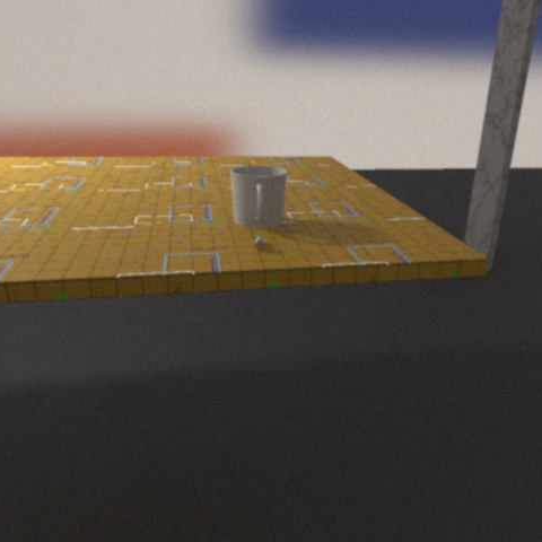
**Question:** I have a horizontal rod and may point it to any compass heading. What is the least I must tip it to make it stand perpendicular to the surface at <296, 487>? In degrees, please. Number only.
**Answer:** 90

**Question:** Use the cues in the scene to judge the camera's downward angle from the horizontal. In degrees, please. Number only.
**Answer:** 22

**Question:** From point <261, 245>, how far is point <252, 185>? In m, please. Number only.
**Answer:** 0.13

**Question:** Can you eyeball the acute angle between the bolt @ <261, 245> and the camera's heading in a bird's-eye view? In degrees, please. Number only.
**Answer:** 10

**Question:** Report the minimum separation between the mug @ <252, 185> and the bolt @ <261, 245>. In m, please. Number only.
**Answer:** 0.04

